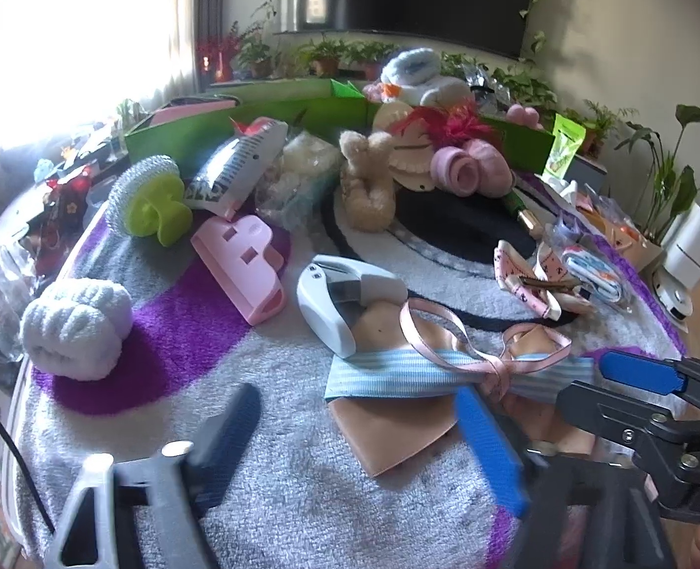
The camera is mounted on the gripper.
Is the surface at (x=460, y=518) nearer to the point the photo was taken from than the surface at (x=158, y=394)?
A: Yes
B: No
A
What's the z-distance of the surface at (x=148, y=440) from the camera?
A: 108 mm
B: 218 mm
A
Looking at this photo, is the surface at (x=399, y=305) or the surface at (x=400, y=460) farther from where the picture was taken?
A: the surface at (x=400, y=460)
B: the surface at (x=399, y=305)
B
Tell me how far it is between the surface at (x=460, y=518) and the surface at (x=158, y=394).
A: 153 mm
B: 92 mm
A
